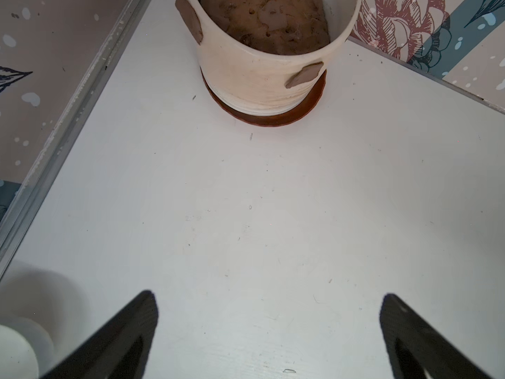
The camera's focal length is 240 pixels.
[INFO] lateral gap from the jaws to the brown saucer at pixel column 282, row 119: Right by 21mm
[INFO] the brown saucer depth along approach from the jaw tips: 325mm
